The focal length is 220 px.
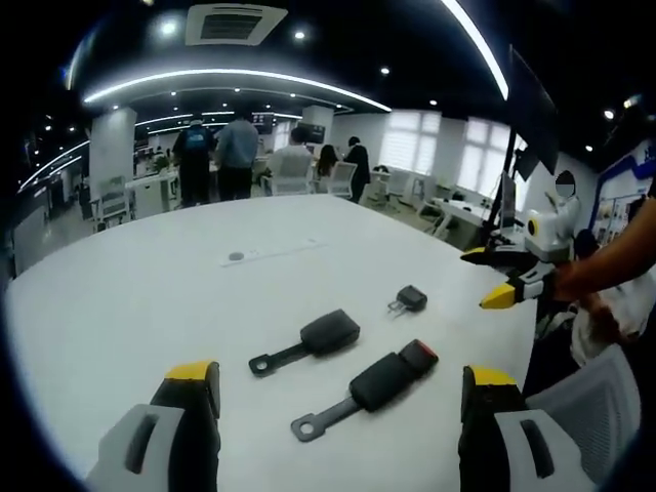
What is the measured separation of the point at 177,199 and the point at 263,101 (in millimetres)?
4689

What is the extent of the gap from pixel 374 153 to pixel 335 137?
5.840 feet

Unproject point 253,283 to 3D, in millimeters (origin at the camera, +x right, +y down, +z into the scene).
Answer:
(-162, 36, 409)

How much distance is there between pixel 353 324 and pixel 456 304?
273 millimetres

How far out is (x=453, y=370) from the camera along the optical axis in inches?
10.58

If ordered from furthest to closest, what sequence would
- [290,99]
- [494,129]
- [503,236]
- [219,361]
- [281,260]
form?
[290,99]
[494,129]
[503,236]
[281,260]
[219,361]

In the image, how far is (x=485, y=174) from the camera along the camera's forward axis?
3.699 metres

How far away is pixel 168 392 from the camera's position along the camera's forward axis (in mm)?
60

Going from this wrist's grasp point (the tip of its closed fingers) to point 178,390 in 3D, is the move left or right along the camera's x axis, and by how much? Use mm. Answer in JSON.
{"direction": "left", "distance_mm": 70}

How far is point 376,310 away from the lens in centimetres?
38.7

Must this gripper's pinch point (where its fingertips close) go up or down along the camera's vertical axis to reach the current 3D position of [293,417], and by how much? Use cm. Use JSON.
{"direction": "down", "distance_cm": 11.0}

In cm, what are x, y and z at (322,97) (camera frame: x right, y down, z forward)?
(-37.7, -472.1, 482.2)

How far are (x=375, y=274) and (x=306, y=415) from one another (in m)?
0.359

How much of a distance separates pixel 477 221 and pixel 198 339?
7.651ft

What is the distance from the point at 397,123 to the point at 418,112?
2.420ft

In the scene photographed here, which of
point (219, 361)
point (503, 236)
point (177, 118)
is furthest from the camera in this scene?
point (177, 118)

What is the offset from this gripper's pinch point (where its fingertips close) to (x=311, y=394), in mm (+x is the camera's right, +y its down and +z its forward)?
(-33, 95, 111)

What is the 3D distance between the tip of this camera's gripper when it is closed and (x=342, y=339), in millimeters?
180

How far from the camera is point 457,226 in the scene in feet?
8.486

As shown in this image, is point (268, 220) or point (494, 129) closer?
point (268, 220)

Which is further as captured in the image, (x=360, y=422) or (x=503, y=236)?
(x=503, y=236)

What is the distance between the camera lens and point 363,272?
0.505m

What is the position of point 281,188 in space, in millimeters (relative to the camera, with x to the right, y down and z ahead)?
(-681, -964, 2553)

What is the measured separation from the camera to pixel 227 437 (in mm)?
154

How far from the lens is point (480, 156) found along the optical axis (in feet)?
12.005

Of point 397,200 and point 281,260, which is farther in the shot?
point 397,200

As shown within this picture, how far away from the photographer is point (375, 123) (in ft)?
17.590
